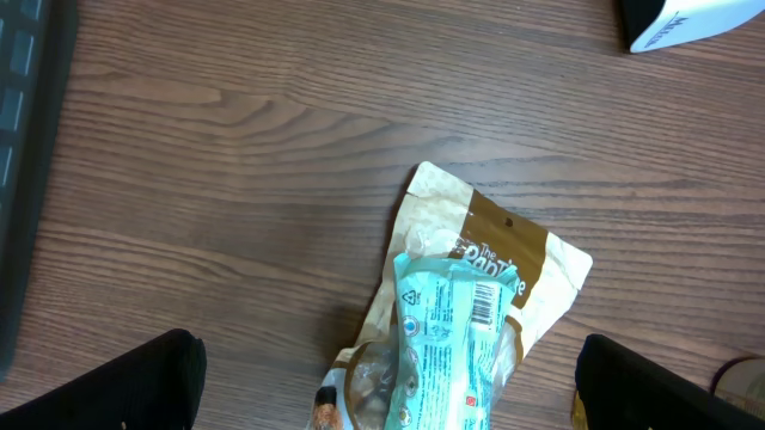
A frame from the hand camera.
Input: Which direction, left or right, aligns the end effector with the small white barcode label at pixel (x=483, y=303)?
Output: right
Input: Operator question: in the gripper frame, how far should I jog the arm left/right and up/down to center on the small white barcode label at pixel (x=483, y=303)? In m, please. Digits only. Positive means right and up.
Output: [0.063, -0.083]
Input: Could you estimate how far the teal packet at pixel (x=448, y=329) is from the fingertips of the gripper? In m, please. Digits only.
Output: 0.154
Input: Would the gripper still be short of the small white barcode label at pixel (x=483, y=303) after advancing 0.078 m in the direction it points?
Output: yes
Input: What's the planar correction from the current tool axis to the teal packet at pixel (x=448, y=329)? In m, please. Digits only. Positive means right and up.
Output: [0.041, -0.095]
